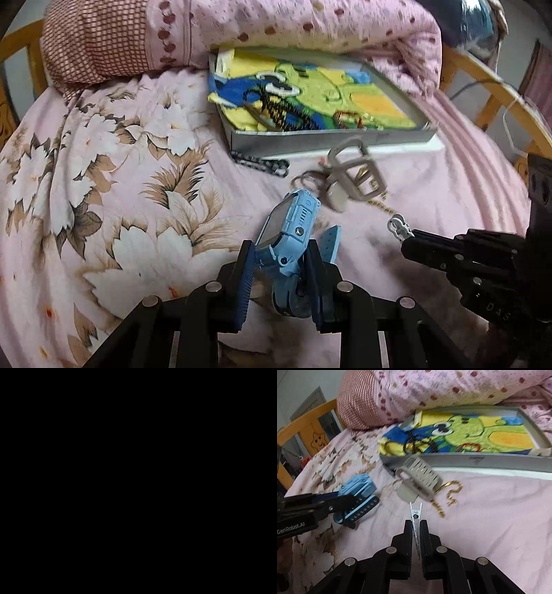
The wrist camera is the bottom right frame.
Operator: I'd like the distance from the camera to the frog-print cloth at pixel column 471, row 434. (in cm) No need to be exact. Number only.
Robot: 28
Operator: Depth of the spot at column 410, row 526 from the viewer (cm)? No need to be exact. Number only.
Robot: 11
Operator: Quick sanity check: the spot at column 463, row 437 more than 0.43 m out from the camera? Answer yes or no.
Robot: No
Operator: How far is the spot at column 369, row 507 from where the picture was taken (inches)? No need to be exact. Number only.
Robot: 7
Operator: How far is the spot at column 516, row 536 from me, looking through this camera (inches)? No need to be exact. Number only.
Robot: 4
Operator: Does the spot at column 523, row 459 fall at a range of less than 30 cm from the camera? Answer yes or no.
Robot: Yes
